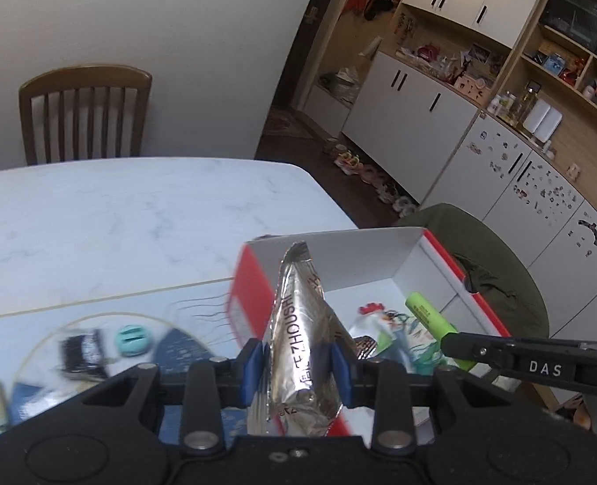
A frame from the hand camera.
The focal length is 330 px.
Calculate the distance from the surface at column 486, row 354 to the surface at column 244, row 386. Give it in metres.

0.158

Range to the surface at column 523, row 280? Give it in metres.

0.646

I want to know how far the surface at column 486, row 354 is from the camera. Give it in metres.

0.174

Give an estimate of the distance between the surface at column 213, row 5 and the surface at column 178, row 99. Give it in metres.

0.381

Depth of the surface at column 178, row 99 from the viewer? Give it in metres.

1.096

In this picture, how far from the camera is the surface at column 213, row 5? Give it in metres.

0.887

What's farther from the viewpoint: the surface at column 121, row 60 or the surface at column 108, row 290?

surface at column 121, row 60

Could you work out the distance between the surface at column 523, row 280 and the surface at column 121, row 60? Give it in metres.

1.348

